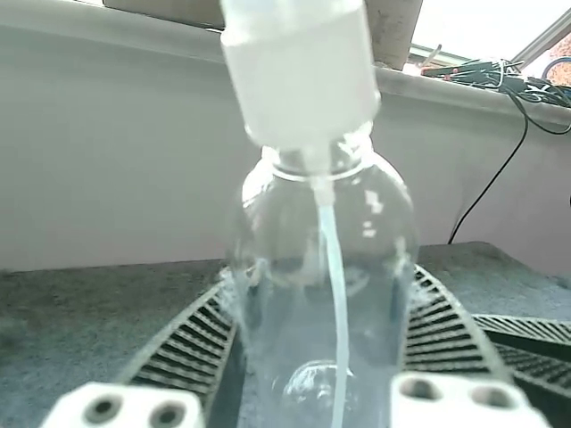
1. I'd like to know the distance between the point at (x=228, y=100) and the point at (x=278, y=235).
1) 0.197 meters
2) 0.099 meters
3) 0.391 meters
3
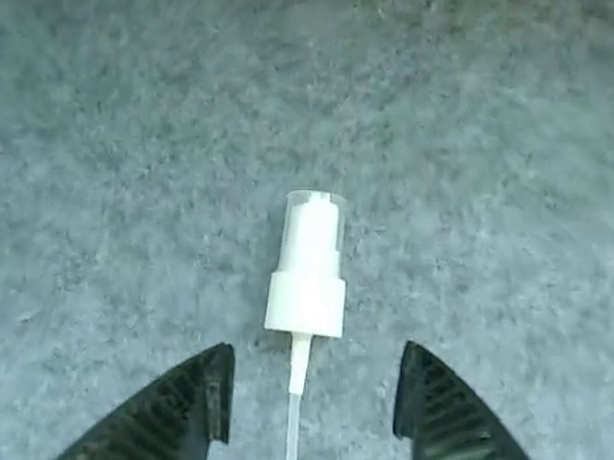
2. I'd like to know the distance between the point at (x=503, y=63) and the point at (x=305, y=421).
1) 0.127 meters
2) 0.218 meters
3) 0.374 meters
1
